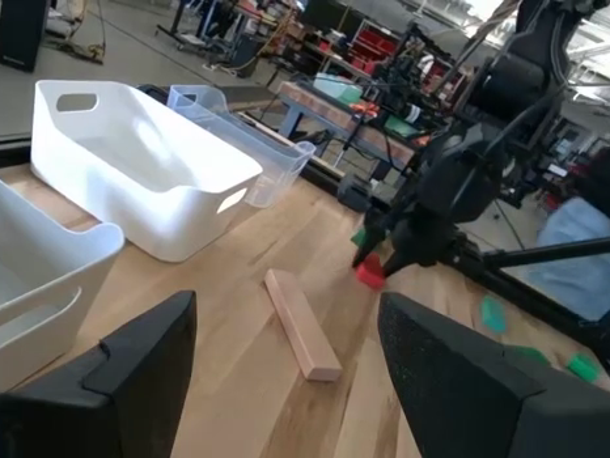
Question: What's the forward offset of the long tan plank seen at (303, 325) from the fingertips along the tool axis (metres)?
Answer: 0.218

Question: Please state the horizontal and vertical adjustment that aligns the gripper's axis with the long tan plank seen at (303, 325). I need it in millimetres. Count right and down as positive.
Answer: 28, 136

